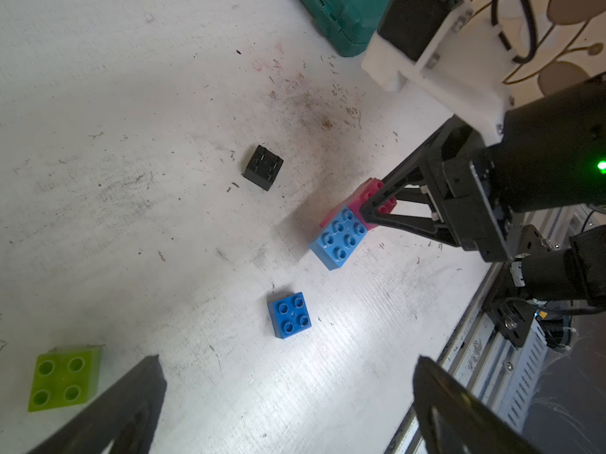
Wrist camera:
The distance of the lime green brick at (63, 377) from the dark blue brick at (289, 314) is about 0.166 m.
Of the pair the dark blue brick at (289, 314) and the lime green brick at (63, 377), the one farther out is the dark blue brick.
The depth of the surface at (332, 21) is 0.354 m.
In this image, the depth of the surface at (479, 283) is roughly 0.370 m.
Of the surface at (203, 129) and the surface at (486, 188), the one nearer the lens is the surface at (486, 188).
